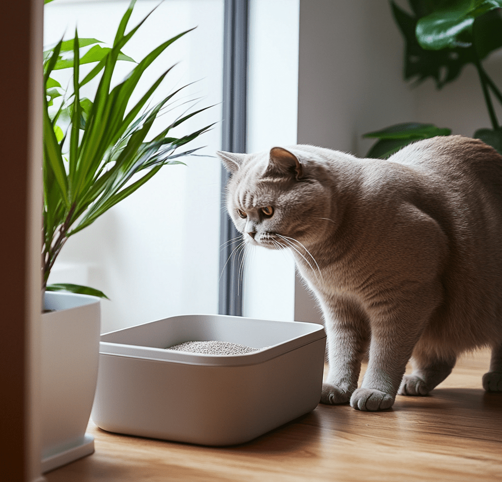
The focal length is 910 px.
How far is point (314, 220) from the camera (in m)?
1.31
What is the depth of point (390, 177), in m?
1.37
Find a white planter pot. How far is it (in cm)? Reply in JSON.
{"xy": [68, 376], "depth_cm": 111.0}
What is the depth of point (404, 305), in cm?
135.2
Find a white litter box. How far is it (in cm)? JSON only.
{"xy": [208, 378], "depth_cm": 117.0}
